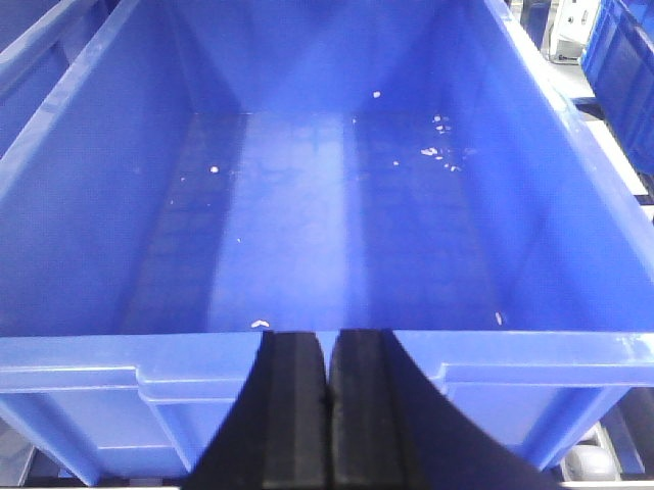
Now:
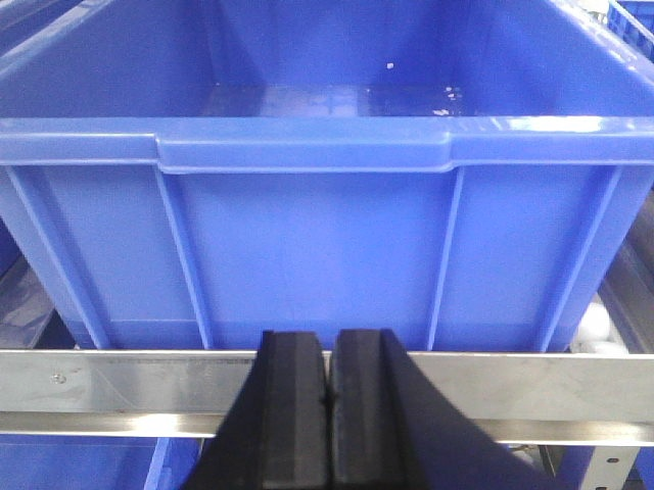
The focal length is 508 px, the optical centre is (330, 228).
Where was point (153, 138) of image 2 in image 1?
[135, 371]
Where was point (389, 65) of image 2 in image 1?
[376, 94]
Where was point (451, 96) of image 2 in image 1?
[439, 128]
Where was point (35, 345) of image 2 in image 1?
[24, 483]
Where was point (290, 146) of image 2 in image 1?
hidden
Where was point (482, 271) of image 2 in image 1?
hidden
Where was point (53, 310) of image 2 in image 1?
hidden
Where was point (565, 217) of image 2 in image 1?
[557, 394]
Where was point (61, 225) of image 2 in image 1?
[42, 406]
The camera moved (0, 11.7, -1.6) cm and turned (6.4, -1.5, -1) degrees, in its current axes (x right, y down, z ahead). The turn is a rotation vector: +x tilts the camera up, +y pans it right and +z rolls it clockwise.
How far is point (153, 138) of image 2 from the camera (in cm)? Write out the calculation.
In image 1: (135, 371)
Lens distortion: small
Without the rotation = (135, 371) rotated by (-6.4, 1.5, 1) degrees = (140, 429)
Disparity in y = 429 - 138 = 291 px
Pixels from centre = 429 - 228 = 201 px
Depth = (focal length × move down - pixels from centre × move ahead) / disparity = (508 × 11.7 - 201 × (-1.6)) / 291 = (5943.6 - (-321.6)) / 291 = 6265.2 / 291 = 21.5 cm
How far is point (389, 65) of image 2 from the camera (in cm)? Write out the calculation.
In image 1: (376, 94)
Lens distortion: small
Without the rotation = (376, 94) rotated by (-6.4, 1.5, 1) degrees = (390, 154)
Disparity in y = 154 - 65 = 89 px
Pixels from centre = 154 - 228 = -74 px
Depth = (focal length × move down - pixels from centre × move ahead) / disparity = (508 × 11.7 - (-74) × (-1.6)) / 89 = (5943.6 - 118.4) / 89 = 5825.2 / 89 = 65.5 cm
